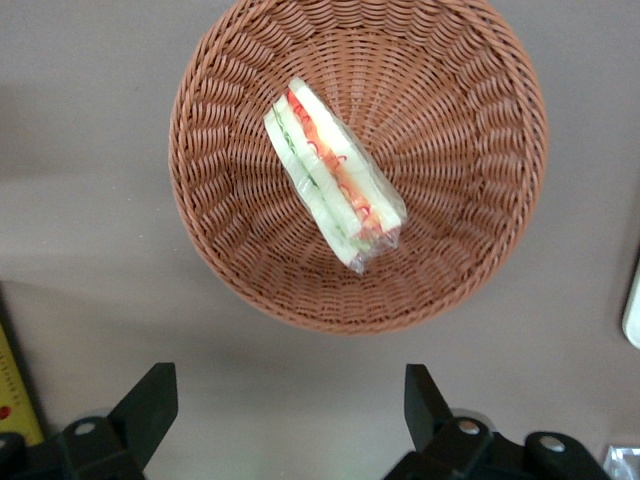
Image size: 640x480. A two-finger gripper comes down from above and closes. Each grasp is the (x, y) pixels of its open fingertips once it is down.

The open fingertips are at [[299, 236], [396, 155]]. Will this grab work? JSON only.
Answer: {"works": true}

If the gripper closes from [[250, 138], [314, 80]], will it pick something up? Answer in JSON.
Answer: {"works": false, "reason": "slips"}

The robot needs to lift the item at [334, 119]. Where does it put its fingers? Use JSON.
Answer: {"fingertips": [[309, 228], [382, 161]]}

